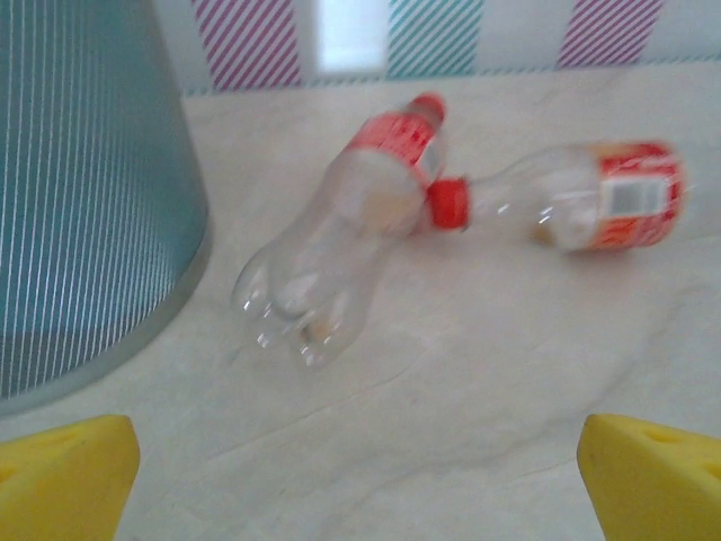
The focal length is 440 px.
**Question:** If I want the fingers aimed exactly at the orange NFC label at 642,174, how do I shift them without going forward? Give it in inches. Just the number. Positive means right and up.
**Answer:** (6, 1)

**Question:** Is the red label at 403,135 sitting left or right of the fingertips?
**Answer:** right

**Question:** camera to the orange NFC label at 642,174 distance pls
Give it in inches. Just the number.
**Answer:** 9

